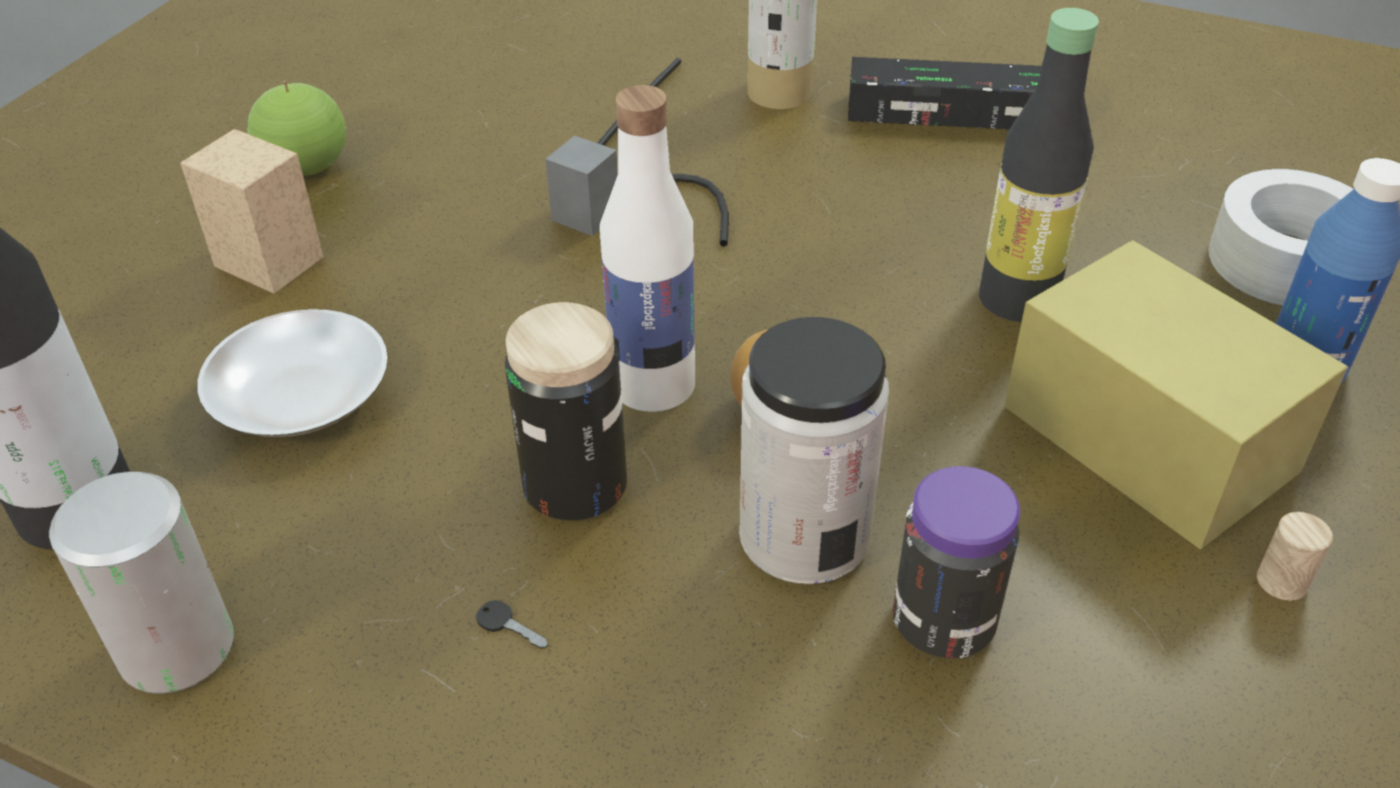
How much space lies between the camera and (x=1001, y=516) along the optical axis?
0.710m

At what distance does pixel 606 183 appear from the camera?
3.483 feet

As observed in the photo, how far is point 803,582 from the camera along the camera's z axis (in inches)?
31.66

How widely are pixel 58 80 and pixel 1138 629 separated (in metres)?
1.085

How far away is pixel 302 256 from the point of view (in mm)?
1033

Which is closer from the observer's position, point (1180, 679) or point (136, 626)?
point (136, 626)

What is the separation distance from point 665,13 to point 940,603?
81.2 centimetres

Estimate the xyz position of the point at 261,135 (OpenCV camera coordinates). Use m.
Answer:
(-0.362, -0.213, 1.090)

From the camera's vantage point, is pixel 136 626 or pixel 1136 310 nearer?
pixel 136 626

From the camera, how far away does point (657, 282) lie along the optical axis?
33.28 inches

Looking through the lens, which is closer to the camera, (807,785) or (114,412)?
(807,785)

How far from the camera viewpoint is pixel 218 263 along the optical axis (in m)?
1.039

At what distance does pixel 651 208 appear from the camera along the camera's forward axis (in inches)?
32.18

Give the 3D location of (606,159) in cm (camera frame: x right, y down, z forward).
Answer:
(-7.4, -18.6, 104.8)

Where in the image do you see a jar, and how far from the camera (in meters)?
(811,448), 0.724 meters

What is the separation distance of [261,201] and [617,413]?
354mm

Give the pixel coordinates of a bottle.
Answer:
(1347,265)

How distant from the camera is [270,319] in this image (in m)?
0.958

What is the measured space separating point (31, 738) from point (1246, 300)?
0.875m
